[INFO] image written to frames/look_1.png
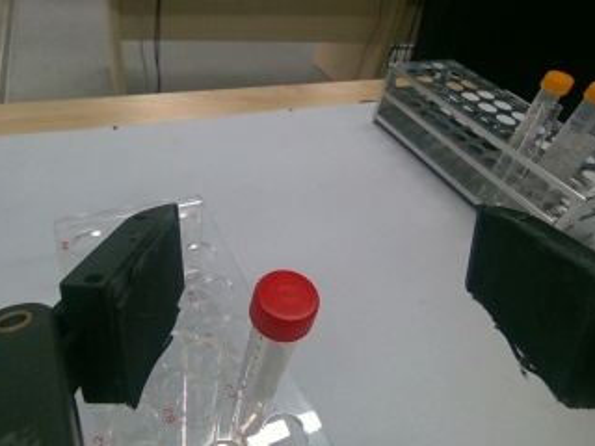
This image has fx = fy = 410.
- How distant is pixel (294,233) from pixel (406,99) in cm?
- ~22.5 cm
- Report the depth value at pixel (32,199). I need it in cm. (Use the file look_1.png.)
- ~30.4 cm
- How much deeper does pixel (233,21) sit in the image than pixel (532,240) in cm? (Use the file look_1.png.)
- ~138.9 cm
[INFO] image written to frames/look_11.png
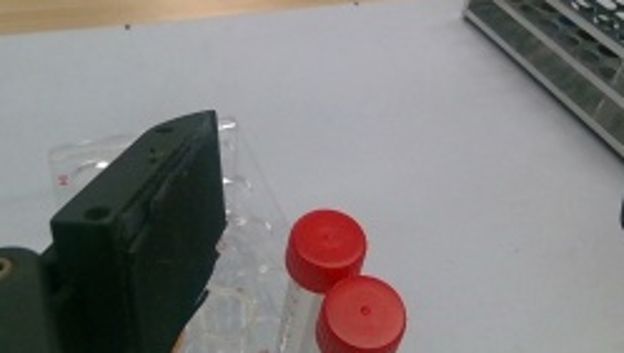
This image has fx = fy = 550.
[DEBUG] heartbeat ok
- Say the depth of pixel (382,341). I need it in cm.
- ~12.7 cm
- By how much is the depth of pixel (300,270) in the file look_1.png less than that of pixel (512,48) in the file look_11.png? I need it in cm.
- 14.0 cm
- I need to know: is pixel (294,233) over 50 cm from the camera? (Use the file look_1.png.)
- nope
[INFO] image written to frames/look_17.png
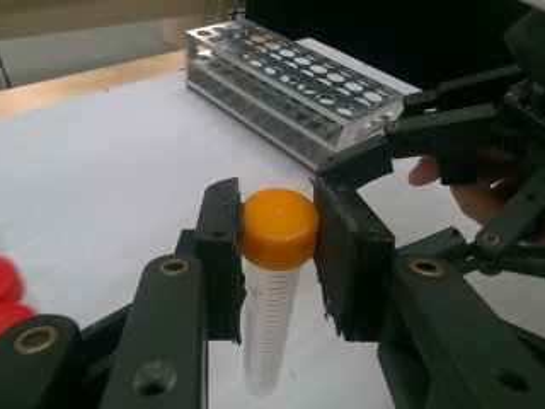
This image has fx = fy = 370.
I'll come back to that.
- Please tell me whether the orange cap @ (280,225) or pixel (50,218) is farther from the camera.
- pixel (50,218)
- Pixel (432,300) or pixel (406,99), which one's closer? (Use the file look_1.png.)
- pixel (432,300)
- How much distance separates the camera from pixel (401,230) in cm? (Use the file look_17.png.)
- ~34.7 cm
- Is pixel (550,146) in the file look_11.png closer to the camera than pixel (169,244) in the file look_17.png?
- nope
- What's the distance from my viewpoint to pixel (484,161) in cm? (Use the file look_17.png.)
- ~20.7 cm
